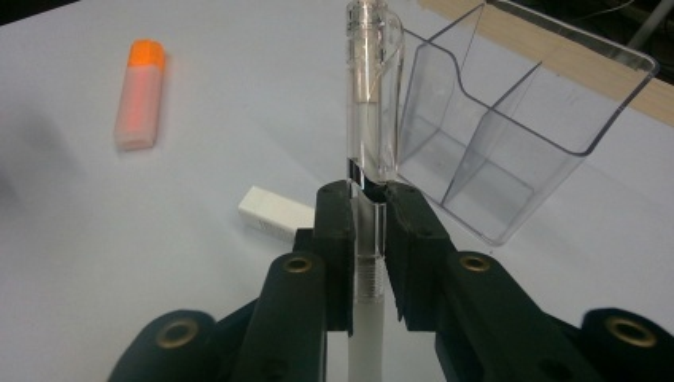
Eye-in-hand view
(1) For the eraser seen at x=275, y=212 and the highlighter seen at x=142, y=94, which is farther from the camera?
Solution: highlighter
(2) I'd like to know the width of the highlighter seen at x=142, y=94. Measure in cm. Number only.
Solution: 2.9
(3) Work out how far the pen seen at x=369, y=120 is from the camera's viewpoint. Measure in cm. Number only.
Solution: 8.7
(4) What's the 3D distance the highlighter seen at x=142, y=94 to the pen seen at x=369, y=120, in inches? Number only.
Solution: 9.5
